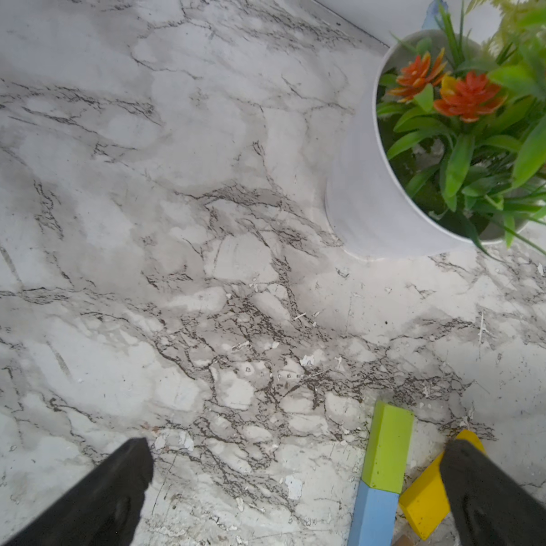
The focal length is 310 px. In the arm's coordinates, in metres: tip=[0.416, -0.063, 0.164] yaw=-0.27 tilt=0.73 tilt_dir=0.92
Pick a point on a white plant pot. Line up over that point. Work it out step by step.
White plant pot: at (364, 204)
Spot straight below the gripper: (232, 387)
Error right in the picture ≈ 0.069 m
Error up in the picture ≈ 0.114 m
Picture right, in the arm's axes = (cos(yaw), sin(yaw)) = (cos(-0.27), sin(-0.27)) = (0.964, -0.267)
Picture up, in the arm's axes = (-sin(yaw), cos(yaw)) = (0.267, 0.964)
Move = error right × picture right + error up × picture up = 0.069 × (0.964, -0.267) + 0.114 × (0.267, 0.964) = (0.097, 0.091) m
New position = tip + move = (0.416, -0.063) + (0.097, 0.091) = (0.513, 0.028) m
Distance to move = √(0.097² + 0.091²) = 0.133 m
Lined up before the move (within 0.02 m)? 0.133 ≥ 0.02, so no
